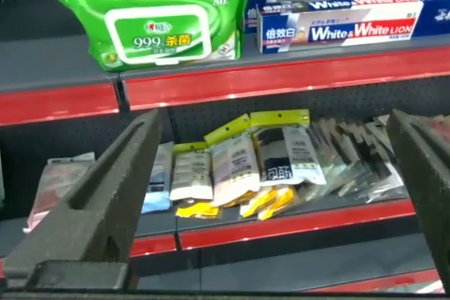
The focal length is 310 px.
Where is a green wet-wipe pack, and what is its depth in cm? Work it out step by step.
Location: (158, 15)
Opposite edges: (82, 24), (243, 13)
Apparent size = sqrt((243 - 82)^2 + (24 - 13)^2) = 161 px
Real size ≈ 18.8 cm
Distance = focal length * real size / apparent size = 310 * 18.8 / 161 = 36.2 cm
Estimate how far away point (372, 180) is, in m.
0.715
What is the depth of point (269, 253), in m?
1.004
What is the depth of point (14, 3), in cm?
57.5
